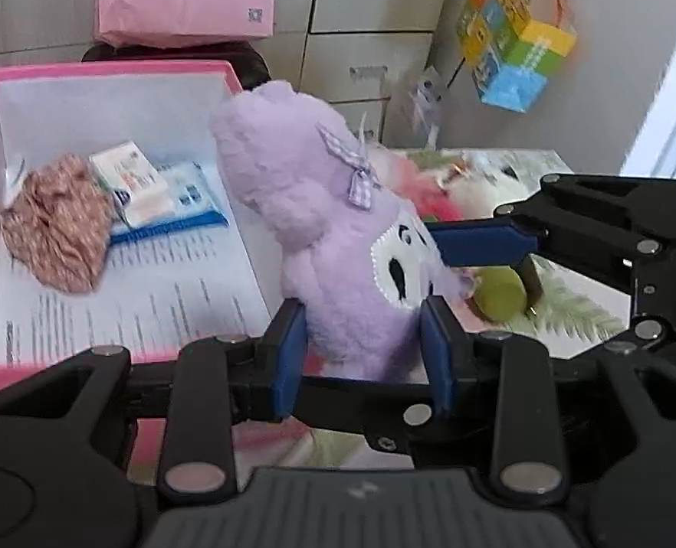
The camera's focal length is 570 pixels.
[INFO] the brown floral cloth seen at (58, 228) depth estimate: 36.6 cm.
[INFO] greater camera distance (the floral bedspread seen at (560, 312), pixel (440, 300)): The floral bedspread seen at (560, 312).
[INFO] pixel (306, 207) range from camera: 14.8 cm.
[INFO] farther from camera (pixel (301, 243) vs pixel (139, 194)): Pixel (139, 194).
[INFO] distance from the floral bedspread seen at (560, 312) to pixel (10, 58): 104.2 cm.
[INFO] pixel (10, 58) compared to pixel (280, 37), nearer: Pixel (10, 58).
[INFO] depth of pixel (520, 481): 6.3 cm.
